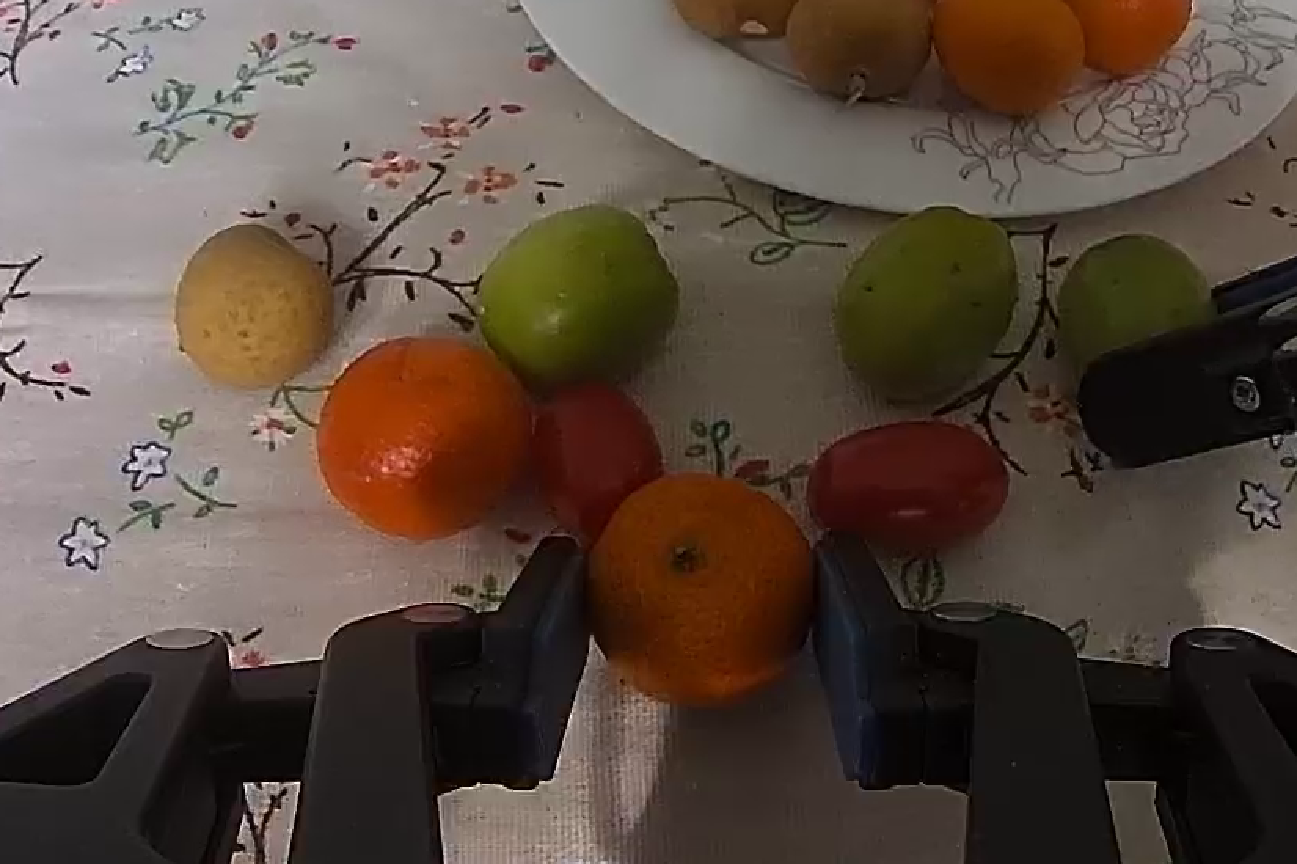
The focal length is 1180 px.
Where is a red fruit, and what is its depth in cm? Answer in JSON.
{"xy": [909, 486], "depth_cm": 17.2}
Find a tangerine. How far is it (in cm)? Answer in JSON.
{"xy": [702, 588], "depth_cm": 13.8}
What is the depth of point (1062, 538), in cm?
18.5
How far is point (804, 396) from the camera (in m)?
0.200
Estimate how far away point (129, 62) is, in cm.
25.4
